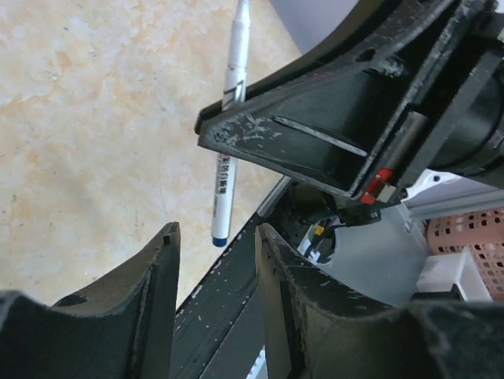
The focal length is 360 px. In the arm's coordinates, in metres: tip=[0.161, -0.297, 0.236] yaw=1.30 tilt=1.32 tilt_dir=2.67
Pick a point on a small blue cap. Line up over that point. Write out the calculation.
Small blue cap: at (219, 241)
Going straight down, the gripper lands at: (71, 282)
Gap right in the image ≈ 0.030 m
Gap up in the image ≈ 0.008 m
Image right, in the arm's axes = (cos(yaw), sin(yaw)) = (cos(1.30), sin(1.30)) = (0.267, 0.964)
Image up, in the arm's axes = (-sin(yaw), cos(yaw)) = (-0.964, 0.267)
Move = gap right × image right + gap up × image up = 0.030 × (0.267, 0.964) + 0.008 × (-0.964, 0.267) = (0.000, 0.031) m
Target = tip + move = (0.161, -0.297) + (0.000, 0.031) = (0.161, -0.266) m
Distance to move = √(0.000² + 0.031²) = 0.031 m
Lined up to begin with (within 0.02 m)? 0.031 ≥ 0.02, so no
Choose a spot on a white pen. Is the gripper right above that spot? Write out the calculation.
White pen: at (235, 77)
Going straight down, the gripper lands at: (71, 282)
Gap right in the image ≈ -0.004 m
Gap up in the image ≈ 0.066 m
Image right, in the arm's axes = (cos(yaw), sin(yaw)) = (cos(1.30), sin(1.30)) = (0.267, 0.964)
Image up, in the arm's axes = (-sin(yaw), cos(yaw)) = (-0.964, 0.267)
Move = gap right × image right + gap up × image up = -0.004 × (0.267, 0.964) + 0.066 × (-0.964, 0.267) = (-0.065, 0.014) m
Target = tip + move = (0.161, -0.297) + (-0.065, 0.014) = (0.096, -0.283) m
Distance to move = √((-0.065)² + 0.014²) = 0.066 m
Lined up (within 0.02 m)? 0.066 ≥ 0.02, so no
